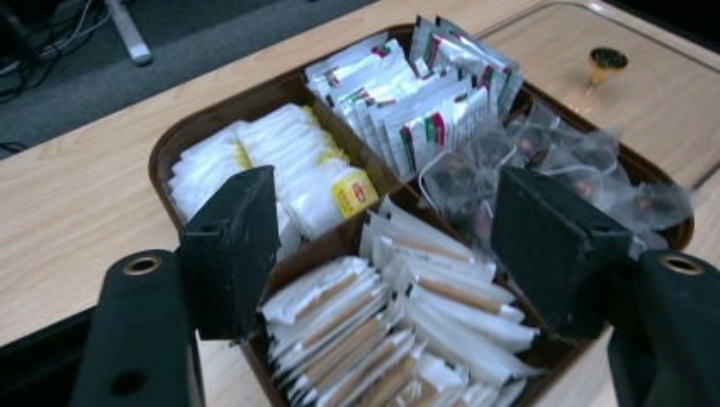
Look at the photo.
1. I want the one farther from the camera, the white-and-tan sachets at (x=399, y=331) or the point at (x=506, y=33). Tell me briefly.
The point at (x=506, y=33), I'd say.
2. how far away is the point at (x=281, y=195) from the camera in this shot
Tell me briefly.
Looks like 24.7 cm.
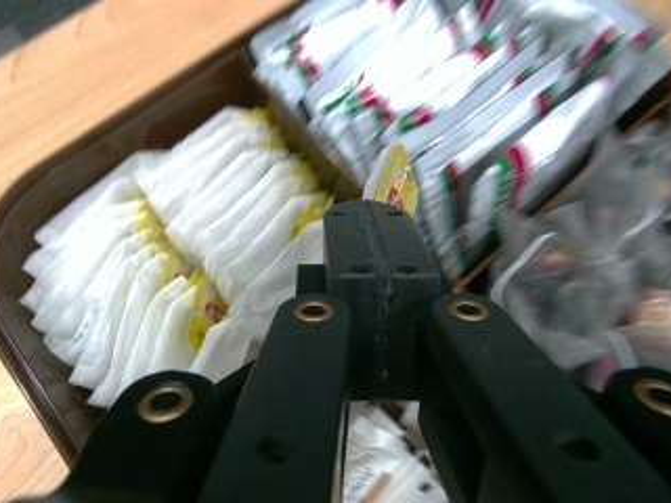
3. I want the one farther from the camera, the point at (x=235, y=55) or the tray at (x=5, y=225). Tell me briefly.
The point at (x=235, y=55), I'd say.
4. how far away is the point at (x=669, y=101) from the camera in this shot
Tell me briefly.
Looks like 17.8 cm.
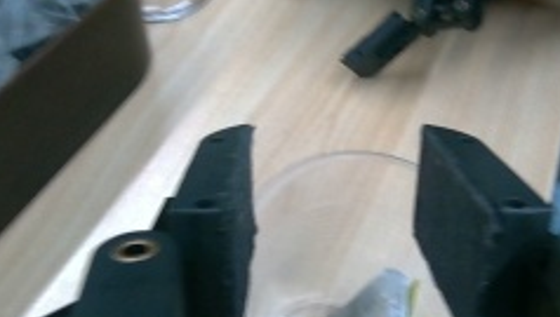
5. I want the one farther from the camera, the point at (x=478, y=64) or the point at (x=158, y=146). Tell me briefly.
The point at (x=478, y=64), I'd say.
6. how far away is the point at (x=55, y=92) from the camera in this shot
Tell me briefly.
Looks like 22.2 cm.
